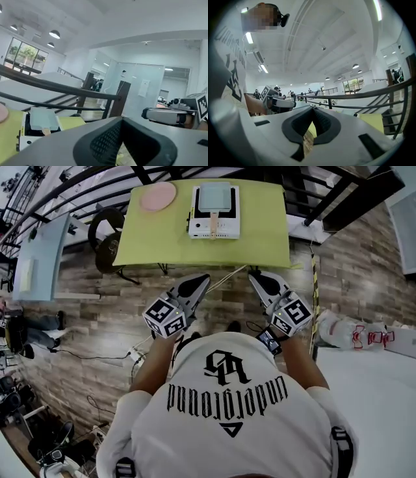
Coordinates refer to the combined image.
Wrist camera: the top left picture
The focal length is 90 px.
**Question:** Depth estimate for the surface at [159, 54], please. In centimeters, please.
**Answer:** 291.8

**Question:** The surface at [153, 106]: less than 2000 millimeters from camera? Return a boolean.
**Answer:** False

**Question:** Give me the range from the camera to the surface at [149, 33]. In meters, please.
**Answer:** 1.232

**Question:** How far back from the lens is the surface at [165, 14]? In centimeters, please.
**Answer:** 101.1

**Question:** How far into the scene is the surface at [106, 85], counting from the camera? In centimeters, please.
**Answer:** 480.4

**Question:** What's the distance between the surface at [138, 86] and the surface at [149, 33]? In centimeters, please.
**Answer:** 261.3

